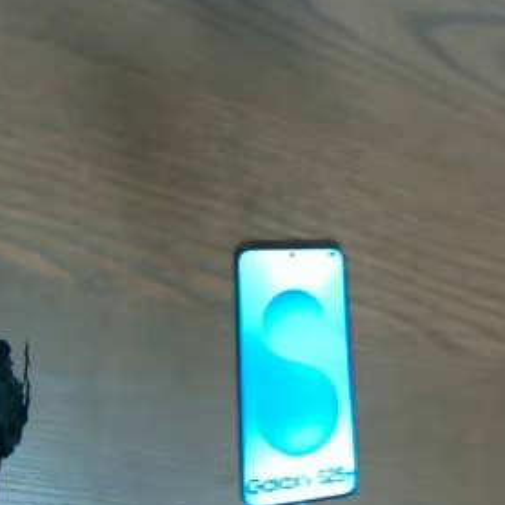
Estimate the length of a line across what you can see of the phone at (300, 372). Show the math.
Actual size: about 7.3 cm
Edges: (238, 375), (350, 371)
Size in the image = sqrt((350 - 238)^2 + (375 - 371)^2) = 112 px
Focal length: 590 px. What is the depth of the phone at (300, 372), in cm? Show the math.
Depth = focal length * actual size / size in the image = 590 * 7.3 / 112 = 38.5 cm
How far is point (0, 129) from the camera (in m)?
0.35
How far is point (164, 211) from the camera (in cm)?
37.7
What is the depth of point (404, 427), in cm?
39.8
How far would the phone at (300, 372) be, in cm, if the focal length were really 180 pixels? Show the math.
Depth = focal length * actual size / size in the image = 180 * 7.3 / 112 = 11.7 cm
